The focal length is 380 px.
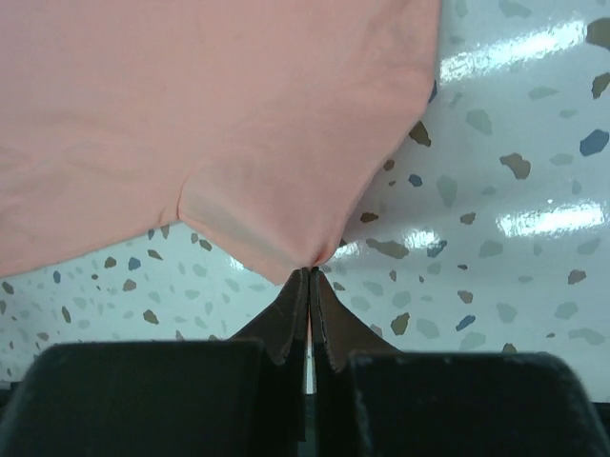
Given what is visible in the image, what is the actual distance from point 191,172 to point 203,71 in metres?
0.080

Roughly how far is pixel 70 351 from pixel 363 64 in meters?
0.250

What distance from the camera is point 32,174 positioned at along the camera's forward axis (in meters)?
0.385

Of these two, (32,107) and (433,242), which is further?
(32,107)

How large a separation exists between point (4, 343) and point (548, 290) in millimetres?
617

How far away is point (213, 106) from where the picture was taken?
0.961 feet

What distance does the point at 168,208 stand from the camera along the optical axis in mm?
331

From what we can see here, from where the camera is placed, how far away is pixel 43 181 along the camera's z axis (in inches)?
15.06

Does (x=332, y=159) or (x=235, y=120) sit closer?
(x=332, y=159)

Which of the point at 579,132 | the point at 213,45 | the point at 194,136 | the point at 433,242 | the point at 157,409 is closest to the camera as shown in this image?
the point at 157,409

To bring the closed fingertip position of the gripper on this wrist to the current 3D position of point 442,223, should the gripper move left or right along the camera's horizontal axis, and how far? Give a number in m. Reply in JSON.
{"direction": "right", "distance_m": 0.090}

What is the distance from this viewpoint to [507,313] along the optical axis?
0.833ft

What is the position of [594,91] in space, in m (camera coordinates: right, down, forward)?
(0.158, -0.080, 0.208)

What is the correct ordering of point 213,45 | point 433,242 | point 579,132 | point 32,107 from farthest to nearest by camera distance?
point 32,107, point 213,45, point 433,242, point 579,132

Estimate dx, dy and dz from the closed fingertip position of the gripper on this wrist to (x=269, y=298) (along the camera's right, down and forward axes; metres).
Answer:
(-0.035, 0.037, 0.170)

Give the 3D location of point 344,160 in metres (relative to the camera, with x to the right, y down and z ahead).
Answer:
(0.022, -0.050, 0.255)

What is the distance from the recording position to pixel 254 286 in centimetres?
32.1

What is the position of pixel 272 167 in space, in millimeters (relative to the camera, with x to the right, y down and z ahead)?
(-29, -49, 273)

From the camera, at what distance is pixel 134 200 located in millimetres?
345

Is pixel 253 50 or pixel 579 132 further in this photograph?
pixel 253 50

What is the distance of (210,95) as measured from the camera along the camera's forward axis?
0.292 m

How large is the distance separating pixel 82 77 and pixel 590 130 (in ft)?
1.288

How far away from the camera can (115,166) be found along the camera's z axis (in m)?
0.343

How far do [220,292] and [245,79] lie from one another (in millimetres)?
181

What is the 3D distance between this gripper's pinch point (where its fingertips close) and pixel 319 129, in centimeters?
14.4

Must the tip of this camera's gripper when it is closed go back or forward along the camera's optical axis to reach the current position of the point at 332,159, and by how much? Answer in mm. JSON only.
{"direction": "forward", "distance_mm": 109}

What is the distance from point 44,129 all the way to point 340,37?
1.006ft
